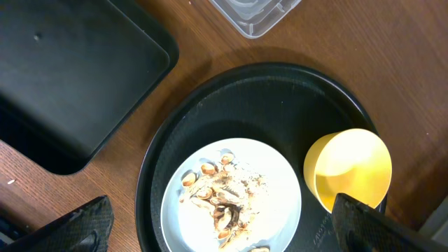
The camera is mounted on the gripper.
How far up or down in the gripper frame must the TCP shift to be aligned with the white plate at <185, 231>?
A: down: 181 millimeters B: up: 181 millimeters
A
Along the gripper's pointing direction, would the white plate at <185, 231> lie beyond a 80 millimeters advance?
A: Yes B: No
A
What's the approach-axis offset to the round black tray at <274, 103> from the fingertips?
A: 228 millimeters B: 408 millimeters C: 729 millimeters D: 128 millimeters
A
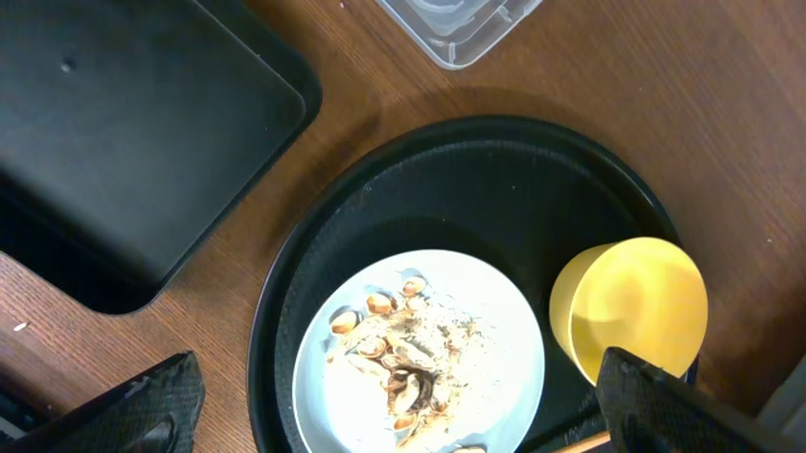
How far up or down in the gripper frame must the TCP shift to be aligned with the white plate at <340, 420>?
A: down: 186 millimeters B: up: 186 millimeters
A
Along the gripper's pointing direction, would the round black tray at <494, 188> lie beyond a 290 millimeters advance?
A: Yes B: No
B
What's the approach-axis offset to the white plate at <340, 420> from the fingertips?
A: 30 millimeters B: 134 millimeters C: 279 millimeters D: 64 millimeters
B
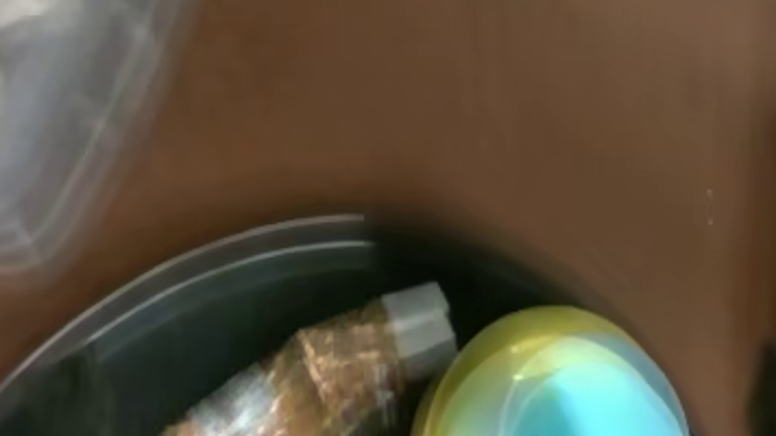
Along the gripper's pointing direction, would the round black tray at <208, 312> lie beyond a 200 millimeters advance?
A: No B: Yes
A
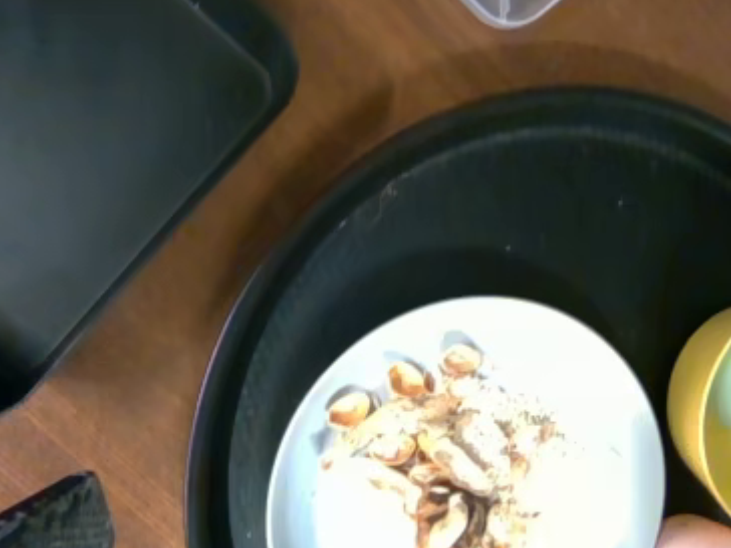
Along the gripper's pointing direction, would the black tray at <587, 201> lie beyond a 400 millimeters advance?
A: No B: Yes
A
